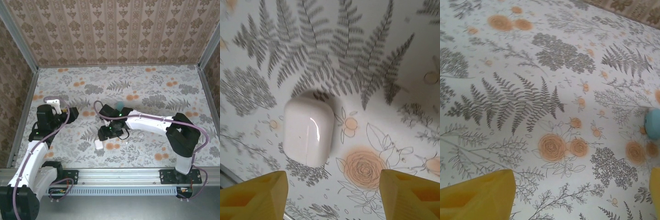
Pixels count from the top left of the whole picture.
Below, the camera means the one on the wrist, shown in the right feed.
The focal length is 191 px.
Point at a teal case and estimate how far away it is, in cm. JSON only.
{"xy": [656, 123], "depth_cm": 34.7}
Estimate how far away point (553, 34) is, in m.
0.379
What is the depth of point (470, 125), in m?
0.235
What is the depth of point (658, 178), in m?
0.083
